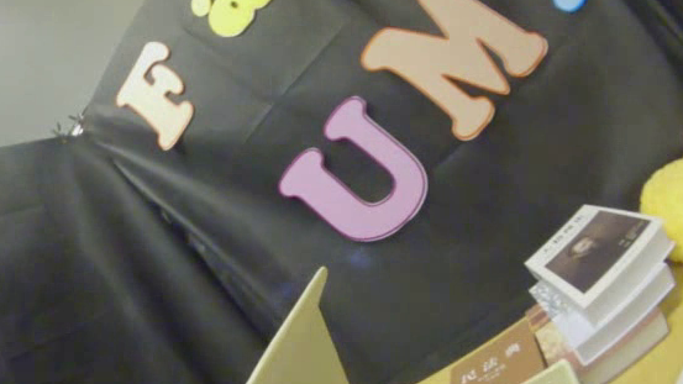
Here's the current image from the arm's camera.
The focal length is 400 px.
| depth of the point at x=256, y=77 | 106.9 centimeters |
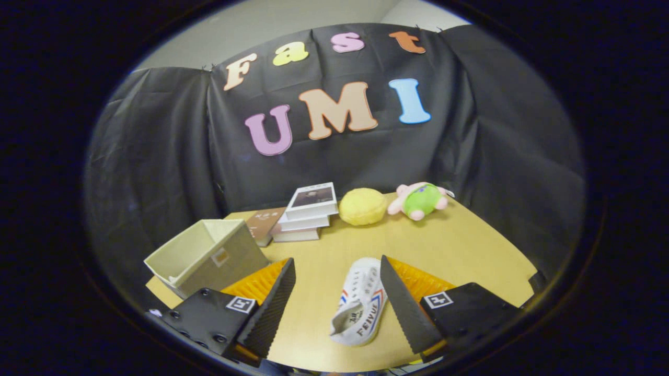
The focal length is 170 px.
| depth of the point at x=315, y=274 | 38.2 centimeters |
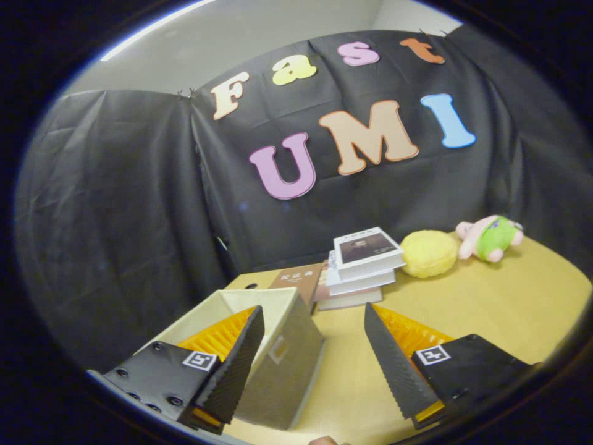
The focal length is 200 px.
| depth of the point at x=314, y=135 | 88.1 centimeters |
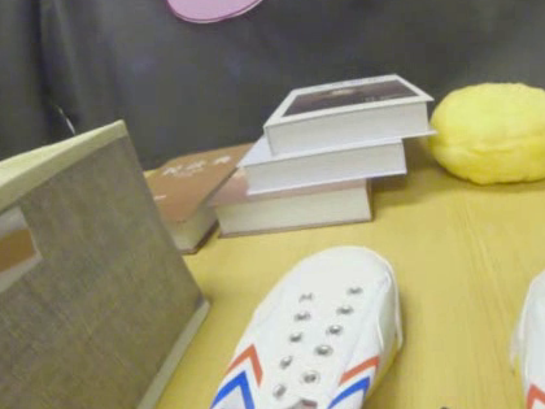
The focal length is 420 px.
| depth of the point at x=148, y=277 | 28.9 centimeters |
